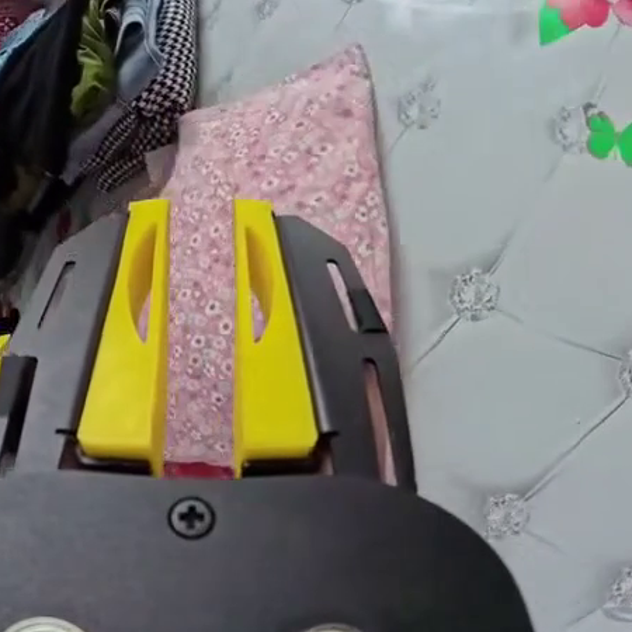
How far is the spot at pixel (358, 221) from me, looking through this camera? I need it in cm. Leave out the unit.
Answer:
26.7
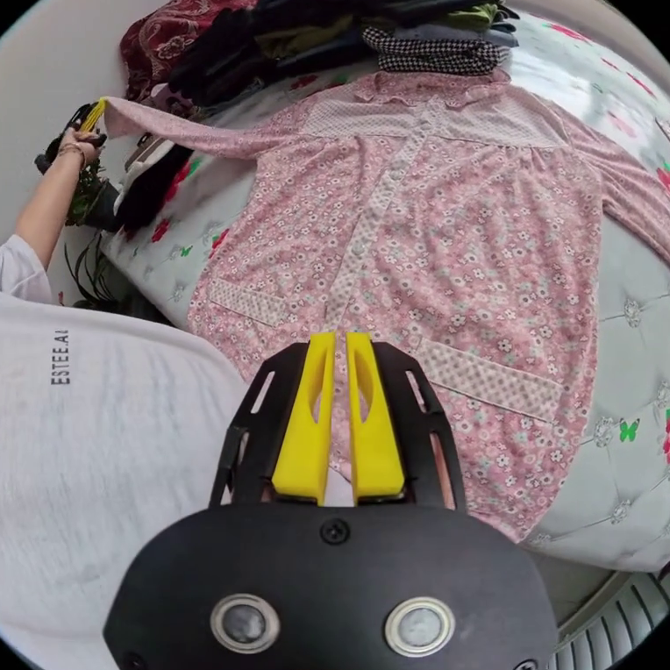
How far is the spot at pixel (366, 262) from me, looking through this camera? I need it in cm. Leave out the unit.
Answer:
24.5
